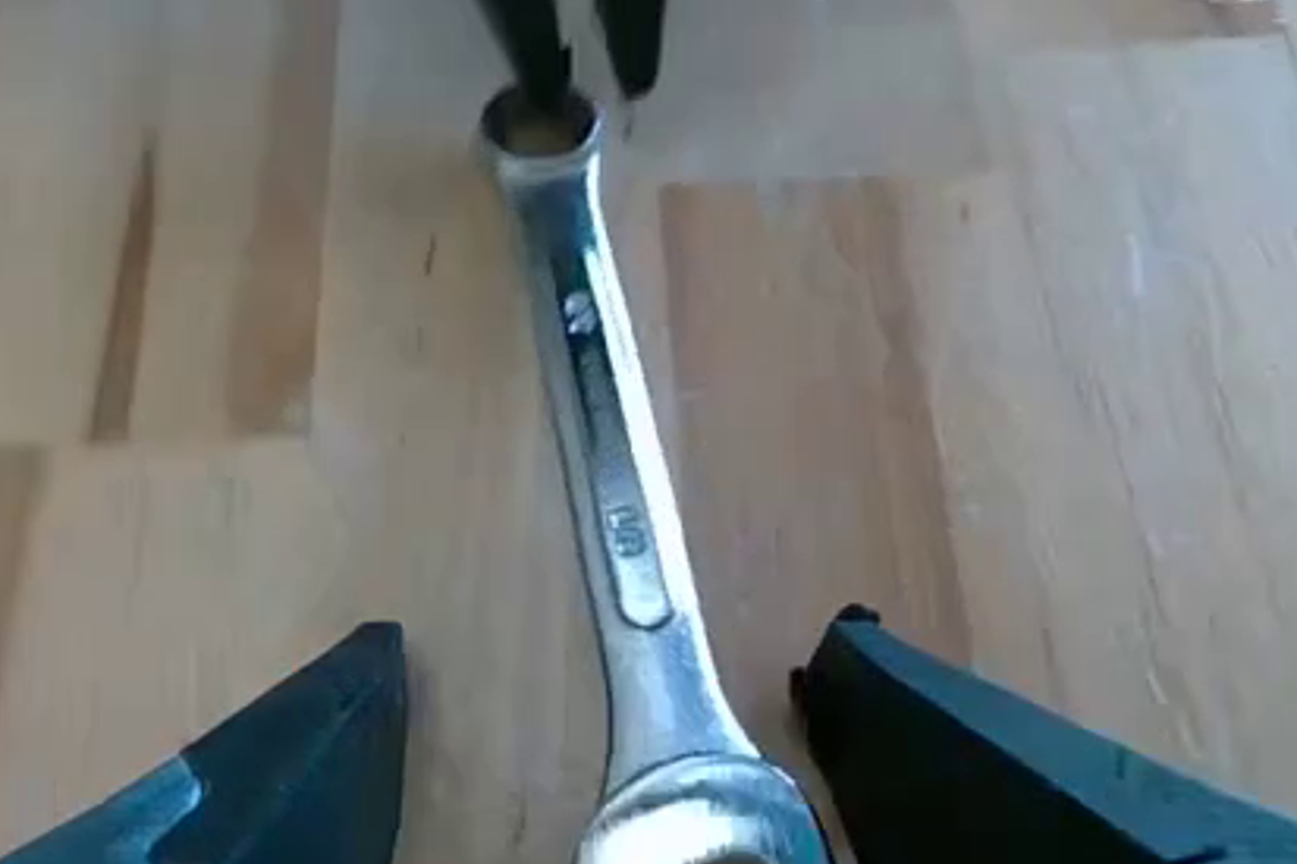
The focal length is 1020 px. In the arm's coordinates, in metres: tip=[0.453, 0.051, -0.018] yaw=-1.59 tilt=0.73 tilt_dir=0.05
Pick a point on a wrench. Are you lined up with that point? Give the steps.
Wrench: pixel (705, 805)
Going straight down, the gripper lands at: (623, 667)
Offset right in the picture: about 0.007 m
Offset up in the picture: about -0.015 m
Picture right, in the arm's axes = (cos(yaw), sin(yaw)) = (cos(-1.59), sin(-1.59)) = (-0.019, -1.000)
Picture up, in the arm's axes = (-sin(yaw), cos(yaw)) = (1.000, -0.019)
Move = offset right * picture right + offset up * picture up = 0.007 * (-0.019, -1.000) + (-0.015) * (1.000, -0.019) = (-0.015, -0.007) m
Target = tip + move = (0.453, 0.051) + (-0.015, -0.007) = (0.438, 0.044) m
Length of the move = sqrt((-0.015)^2 + (-0.007)^2) = 0.017 m
Lined up (within 0.02 m)? 0.017 < 0.02, so yes
